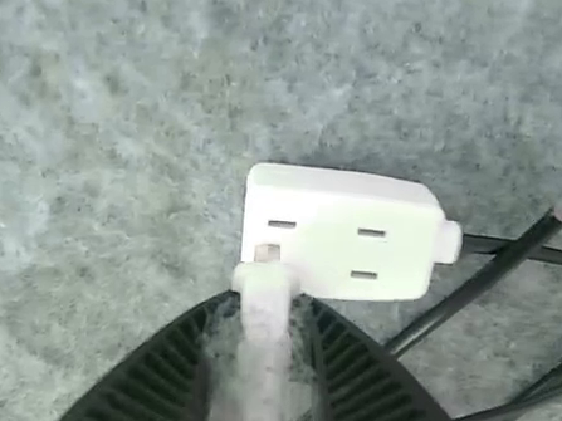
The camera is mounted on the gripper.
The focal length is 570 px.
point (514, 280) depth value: 0.167 metres
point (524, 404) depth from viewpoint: 0.181 metres
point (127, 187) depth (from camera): 0.159 metres
